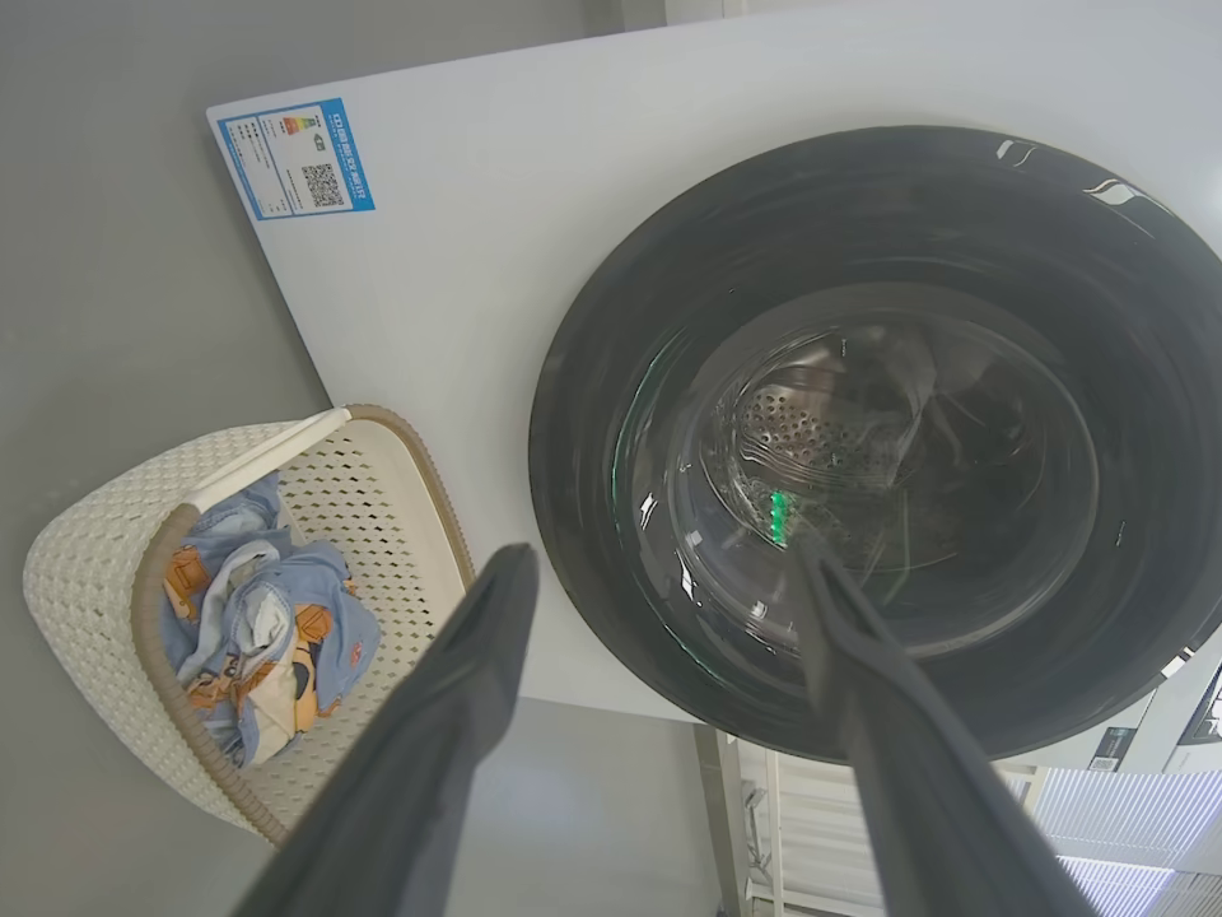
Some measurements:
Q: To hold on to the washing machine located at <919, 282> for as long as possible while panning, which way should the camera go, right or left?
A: right
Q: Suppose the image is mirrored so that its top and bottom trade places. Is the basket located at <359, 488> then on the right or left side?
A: left
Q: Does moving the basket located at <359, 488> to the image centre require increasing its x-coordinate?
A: yes
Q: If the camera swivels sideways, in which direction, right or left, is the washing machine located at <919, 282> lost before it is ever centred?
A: left
